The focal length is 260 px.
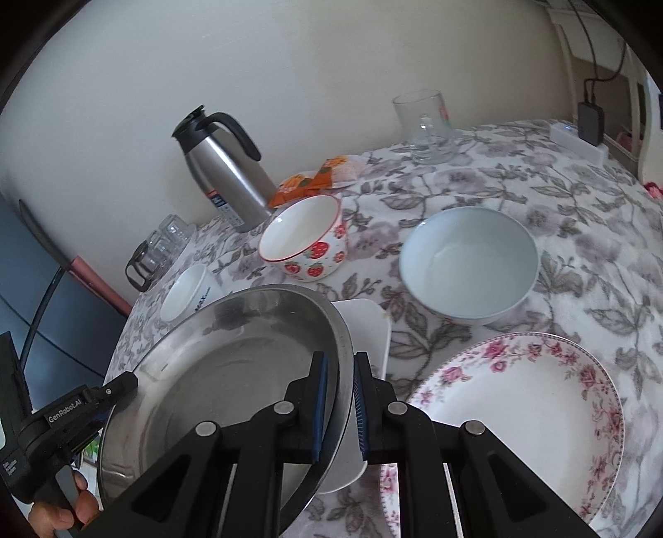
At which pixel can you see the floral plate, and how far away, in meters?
(526, 418), 0.128 meters

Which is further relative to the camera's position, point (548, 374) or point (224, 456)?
point (548, 374)

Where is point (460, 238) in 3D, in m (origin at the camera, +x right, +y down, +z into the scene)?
(0.115, -0.050, 0.211)

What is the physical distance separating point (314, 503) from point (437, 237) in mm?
260

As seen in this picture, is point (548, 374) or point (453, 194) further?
point (453, 194)

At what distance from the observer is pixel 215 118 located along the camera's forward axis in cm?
32.8

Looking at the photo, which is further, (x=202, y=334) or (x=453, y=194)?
(x=453, y=194)

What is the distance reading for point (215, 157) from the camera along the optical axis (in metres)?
0.387

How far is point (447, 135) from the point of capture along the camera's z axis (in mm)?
311

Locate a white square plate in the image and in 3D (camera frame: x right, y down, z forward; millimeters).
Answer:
[369,330], at (27, 33, 211)

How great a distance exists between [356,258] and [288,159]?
39.2cm

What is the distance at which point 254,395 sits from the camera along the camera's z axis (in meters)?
0.164

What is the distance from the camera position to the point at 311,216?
338 mm

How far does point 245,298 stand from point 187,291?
0.267 metres

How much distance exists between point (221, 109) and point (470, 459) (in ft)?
2.226

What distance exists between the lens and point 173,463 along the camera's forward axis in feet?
0.159

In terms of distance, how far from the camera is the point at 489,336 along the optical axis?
0.181m

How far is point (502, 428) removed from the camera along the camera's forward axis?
0.440 ft

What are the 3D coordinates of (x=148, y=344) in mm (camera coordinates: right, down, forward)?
(-417, 116, 445)
